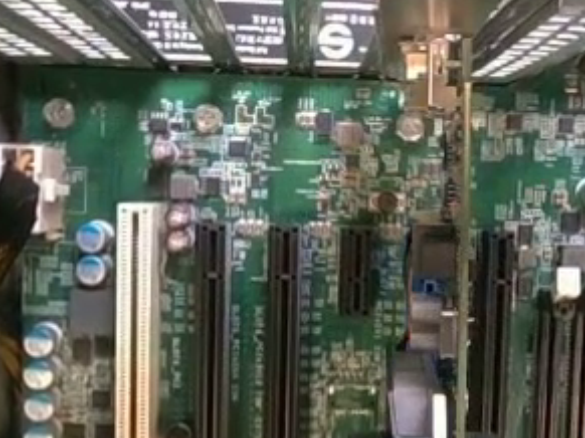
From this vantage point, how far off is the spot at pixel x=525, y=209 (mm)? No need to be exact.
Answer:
231
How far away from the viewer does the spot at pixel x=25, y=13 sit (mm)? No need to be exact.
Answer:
162
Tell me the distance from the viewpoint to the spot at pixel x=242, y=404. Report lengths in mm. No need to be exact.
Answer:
231
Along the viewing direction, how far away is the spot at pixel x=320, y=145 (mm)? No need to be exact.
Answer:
232
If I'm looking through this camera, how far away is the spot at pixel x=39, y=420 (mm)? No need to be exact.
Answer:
226
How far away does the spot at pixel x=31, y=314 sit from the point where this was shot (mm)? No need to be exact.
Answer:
232
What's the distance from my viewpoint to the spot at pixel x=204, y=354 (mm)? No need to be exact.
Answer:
228
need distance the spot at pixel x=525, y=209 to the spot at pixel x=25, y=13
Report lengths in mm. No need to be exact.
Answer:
145
